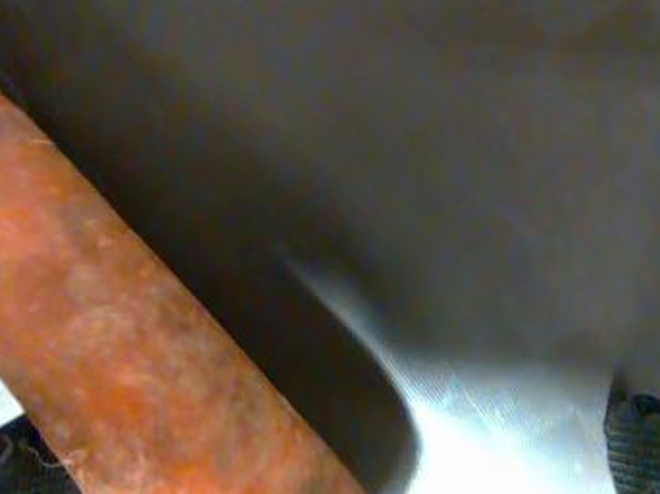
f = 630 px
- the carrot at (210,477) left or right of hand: left
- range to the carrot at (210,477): 2.8in
